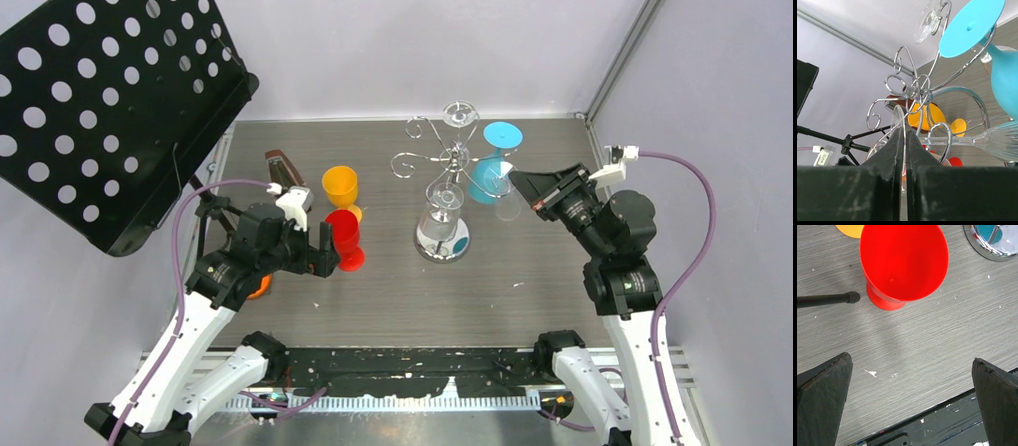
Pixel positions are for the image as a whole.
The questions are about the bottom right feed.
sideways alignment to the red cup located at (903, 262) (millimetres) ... 13 to the left
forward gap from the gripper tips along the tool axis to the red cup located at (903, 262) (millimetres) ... 149
